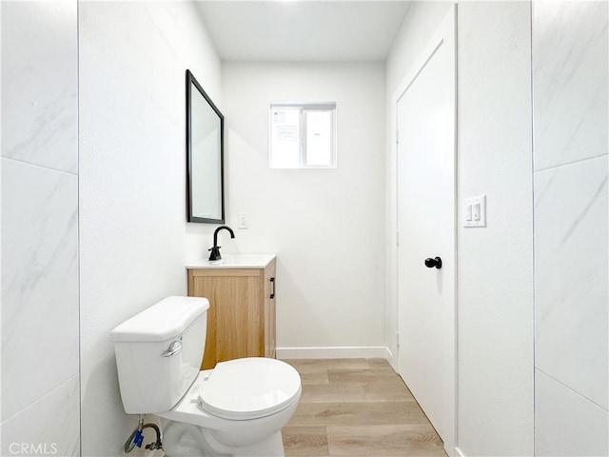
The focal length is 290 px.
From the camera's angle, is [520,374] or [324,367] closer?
[520,374]

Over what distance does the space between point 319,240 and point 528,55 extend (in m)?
1.83

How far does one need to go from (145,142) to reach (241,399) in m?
1.14

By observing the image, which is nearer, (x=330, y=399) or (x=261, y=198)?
(x=330, y=399)

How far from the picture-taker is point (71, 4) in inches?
33.1

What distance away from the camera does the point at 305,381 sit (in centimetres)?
212

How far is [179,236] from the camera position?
1.68 metres

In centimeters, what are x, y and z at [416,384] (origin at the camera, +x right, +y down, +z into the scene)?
(71, 99, 186)

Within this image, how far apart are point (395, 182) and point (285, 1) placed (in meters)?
1.42

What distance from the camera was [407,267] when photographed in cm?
200

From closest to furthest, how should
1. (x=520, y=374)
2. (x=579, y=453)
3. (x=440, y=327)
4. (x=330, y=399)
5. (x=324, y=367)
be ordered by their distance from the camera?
(x=579, y=453), (x=520, y=374), (x=440, y=327), (x=330, y=399), (x=324, y=367)

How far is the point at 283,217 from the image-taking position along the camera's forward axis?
2.51m

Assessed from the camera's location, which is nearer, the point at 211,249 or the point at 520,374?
the point at 520,374

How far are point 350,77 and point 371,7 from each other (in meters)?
0.62

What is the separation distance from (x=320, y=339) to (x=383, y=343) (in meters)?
0.55

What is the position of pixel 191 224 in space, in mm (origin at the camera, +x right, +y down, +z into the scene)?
(-729, -28, 1892)

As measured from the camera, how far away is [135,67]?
1217 millimetres

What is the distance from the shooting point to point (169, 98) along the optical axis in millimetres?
1562

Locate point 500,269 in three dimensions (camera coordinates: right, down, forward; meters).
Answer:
(0.71, 0.15, 1.06)

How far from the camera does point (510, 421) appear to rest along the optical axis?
39.9 inches

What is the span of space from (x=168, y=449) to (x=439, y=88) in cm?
205

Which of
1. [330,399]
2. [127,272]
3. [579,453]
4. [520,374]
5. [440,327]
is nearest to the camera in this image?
[579,453]

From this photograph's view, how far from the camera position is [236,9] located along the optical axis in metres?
1.96
